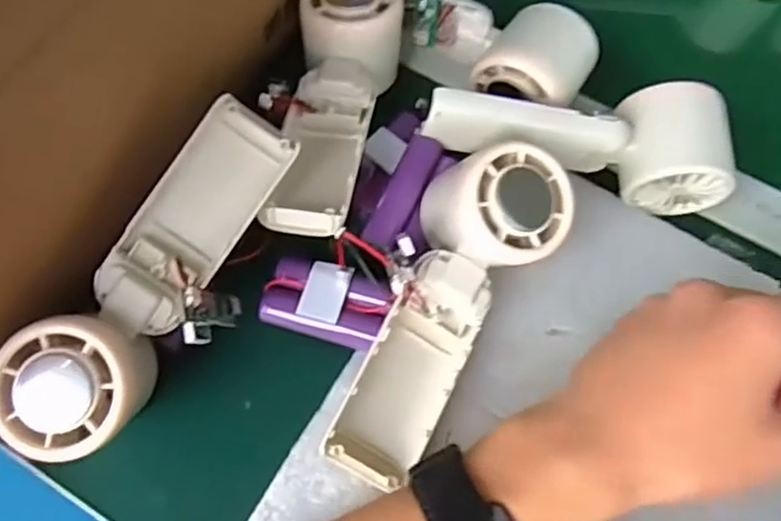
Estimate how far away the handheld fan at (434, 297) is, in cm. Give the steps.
Endpoints: (538, 147), (333, 461)
True size ≈ 17.3 cm
Size in the image = √((538 - 333)² + (461 - 147)²) = 375 px
Focal length ≈ 670 px
Distance = focal length × true size / size in the image = 670 × 17.3 / 375 = 30.9 cm
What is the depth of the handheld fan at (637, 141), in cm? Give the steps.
Endpoints: (423, 134), (728, 126)
True size ≈ 16.5 cm
Size in the image = √((728 - 423)² + (134 - 126)²) = 305 px
Distance = focal length × true size / size in the image = 670 × 16.5 / 305 = 36.2 cm
